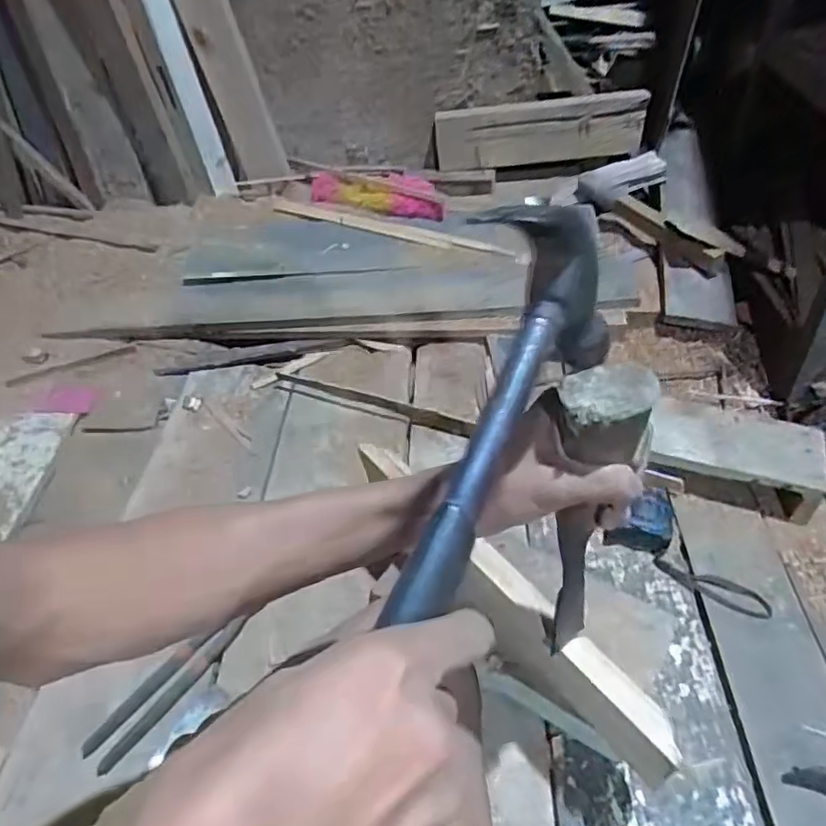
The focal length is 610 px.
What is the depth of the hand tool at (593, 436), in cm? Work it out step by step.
Edge pixels: (566, 374), (579, 633)
True size across the line of sight ≈ 16.9 cm
Apparent size = √((579 - 566)² + (633 - 374)²) = 259 px
Distance from the camera = focal length × true size / apparent size = 610 × 16.9 / 259 = 39.8 cm
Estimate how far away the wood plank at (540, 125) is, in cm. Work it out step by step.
Edge pixels: (434, 142), (644, 119)
True size across the line of sight ≈ 42.2 cm
Apparent size = √((644 - 434)² + (142 - 119)²) = 211 px
Distance from the camera = focal length × true size / apparent size = 610 × 42.2 / 211 = 122.0 cm
